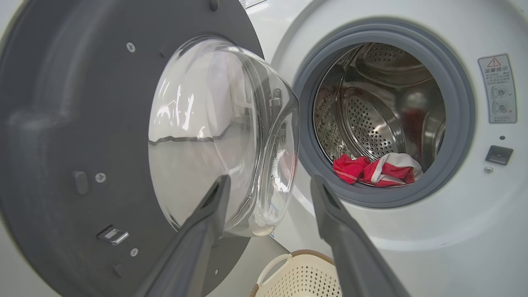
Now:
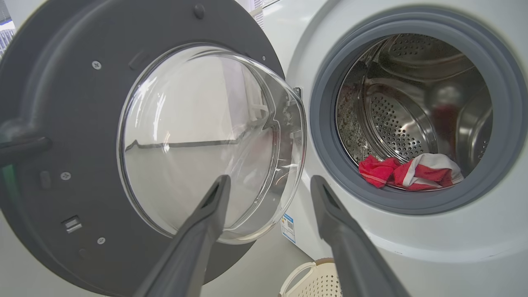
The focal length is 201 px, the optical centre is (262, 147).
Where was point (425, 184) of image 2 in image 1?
[390, 180]
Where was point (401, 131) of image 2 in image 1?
[374, 132]
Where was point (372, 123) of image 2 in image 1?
[348, 124]
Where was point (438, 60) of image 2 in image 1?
[408, 67]
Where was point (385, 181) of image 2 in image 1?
[356, 178]
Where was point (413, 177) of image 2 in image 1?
[381, 174]
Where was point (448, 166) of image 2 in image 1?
[410, 164]
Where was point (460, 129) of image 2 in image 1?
[425, 132]
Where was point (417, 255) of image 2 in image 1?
[381, 244]
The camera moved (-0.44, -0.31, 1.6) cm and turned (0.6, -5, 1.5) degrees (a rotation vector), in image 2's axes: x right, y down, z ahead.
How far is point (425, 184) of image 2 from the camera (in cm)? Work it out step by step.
In image 1: (390, 180)
Lens distortion: small
Corrected for the turn = (390, 180) rotated by (-0.6, 5, -1.5) degrees = (417, 181)
Parallax in x = 417 - 425 = -8 px, too small to triangulate
Depth by eye: about 37.4 cm
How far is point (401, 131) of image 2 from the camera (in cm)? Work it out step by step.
In image 1: (374, 132)
Lens distortion: small
Corrected for the turn = (374, 132) rotated by (-0.6, 5, -1.5) degrees = (398, 130)
Parallax in x = 398 - 401 = -3 px, too small to triangulate
Depth by eye: about 63.9 cm
